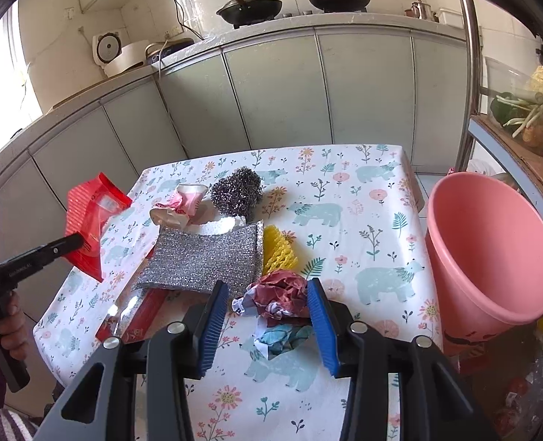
In this image, the depth of the spot at pixel column 200, row 414 is roughly 12.1 cm.
In camera coordinates, the spot at pixel column 243, row 404 has a depth of 12.6 cm.
The spot at pixel column 321, row 370 has a depth from the camera of 13.6 cm.
Between the spot at pixel column 137, row 78 and the spot at pixel column 422, row 166, the object deeper in the scene is the spot at pixel column 422, row 166.
The spot at pixel column 271, row 330 has a depth from the camera of 13.4 cm.
Measured from the camera, the spot at pixel column 306, row 165 is 33.1 cm away.
As the crow flies, the spot at pixel column 422, row 166 to the spot at pixel column 321, row 370 is 114.2 cm.
